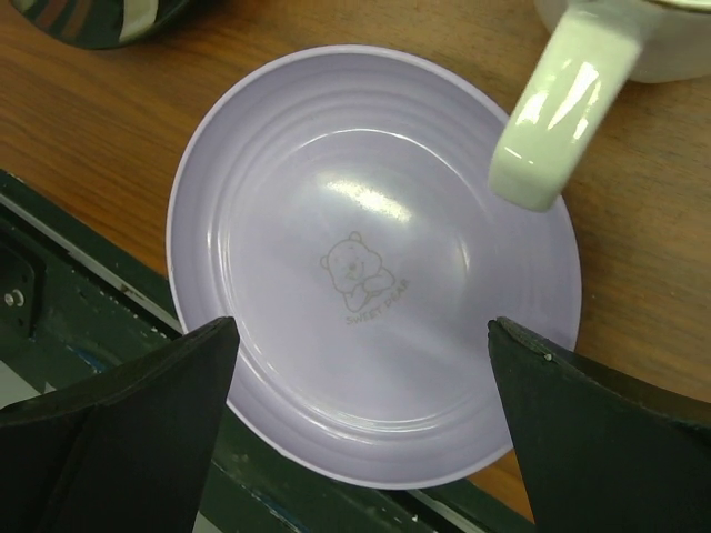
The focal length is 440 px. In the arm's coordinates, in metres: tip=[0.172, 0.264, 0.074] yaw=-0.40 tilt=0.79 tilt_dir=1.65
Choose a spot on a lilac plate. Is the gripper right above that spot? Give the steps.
Lilac plate: pixel (367, 267)
Spot straight below the gripper: (416, 289)
Error right in the picture ≈ -0.025 m
Error up in the picture ≈ 0.009 m
Picture right, in the arm's axes = (cos(yaw), sin(yaw)) = (cos(-0.40), sin(-0.40)) = (0.921, -0.389)
Picture up, in the arm's axes = (-sin(yaw), cos(yaw)) = (0.389, 0.921)
Move = error right × picture right + error up × picture up = -0.025 × (0.921, -0.389) + 0.009 × (0.389, 0.921) = (-0.020, 0.018) m
New position = tip + move = (0.172, 0.264) + (-0.020, 0.018) = (0.152, 0.282) m
Length of the move = √((-0.020)² + 0.018²) = 0.027 m
Lined up (within 0.02 m)? 0.027 ≥ 0.02, so no
